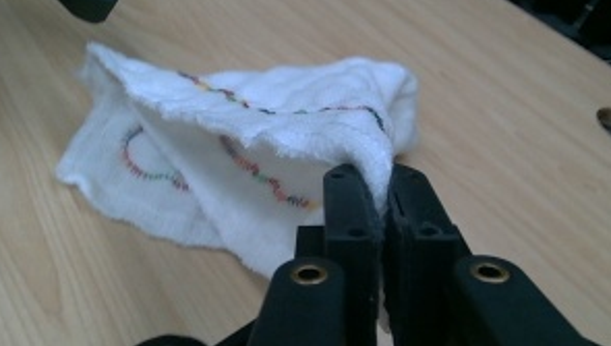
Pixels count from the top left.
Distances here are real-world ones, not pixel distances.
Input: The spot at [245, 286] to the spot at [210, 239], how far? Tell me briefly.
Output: 29 mm or so.
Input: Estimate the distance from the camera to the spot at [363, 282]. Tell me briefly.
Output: Depth: 76 mm.
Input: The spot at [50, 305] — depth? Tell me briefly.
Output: Somewhere near 188 mm.
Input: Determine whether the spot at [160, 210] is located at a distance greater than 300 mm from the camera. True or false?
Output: false
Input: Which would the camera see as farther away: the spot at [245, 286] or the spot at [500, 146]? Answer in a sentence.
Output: The more distant is the spot at [500, 146].
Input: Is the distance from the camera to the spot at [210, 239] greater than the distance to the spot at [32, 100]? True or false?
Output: false
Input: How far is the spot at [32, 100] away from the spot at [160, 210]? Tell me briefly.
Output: About 109 mm apart.
